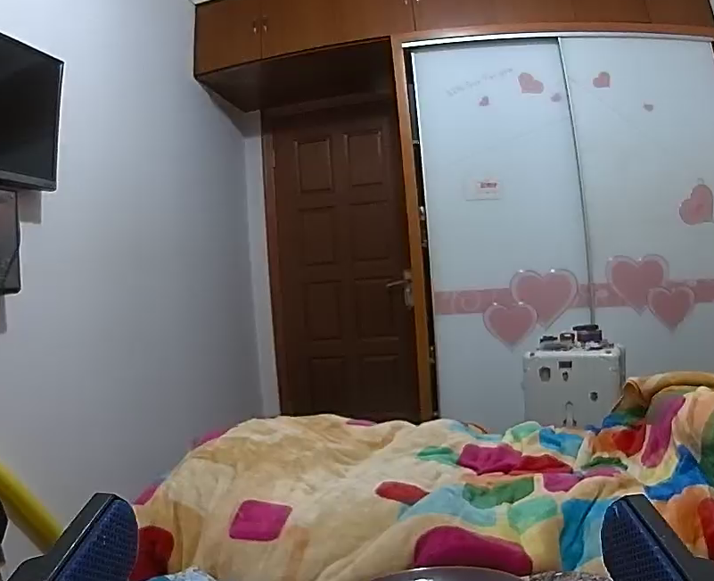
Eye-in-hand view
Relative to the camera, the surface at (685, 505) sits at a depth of 63 cm.
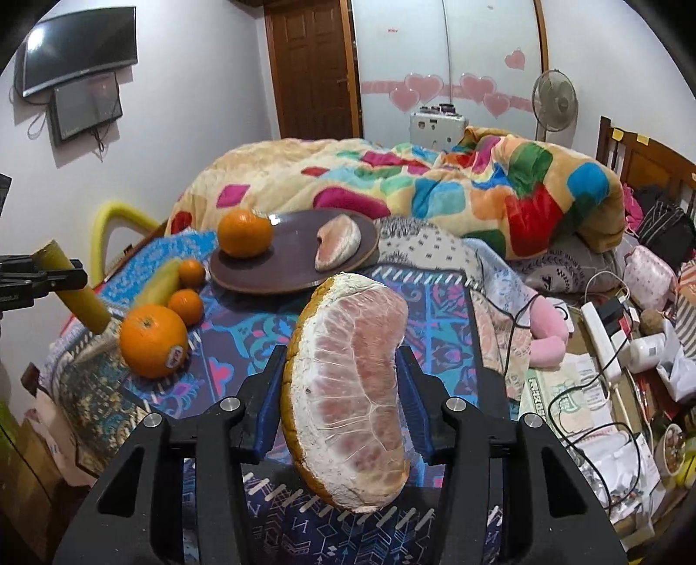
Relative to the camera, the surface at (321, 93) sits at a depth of 212 cm.
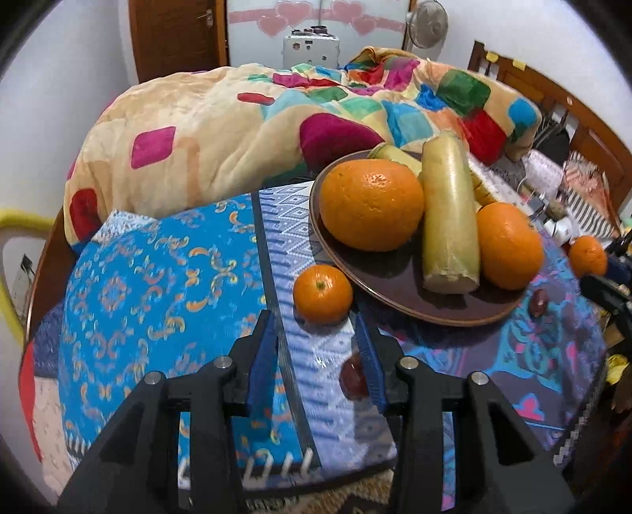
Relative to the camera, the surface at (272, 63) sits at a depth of 139 cm.
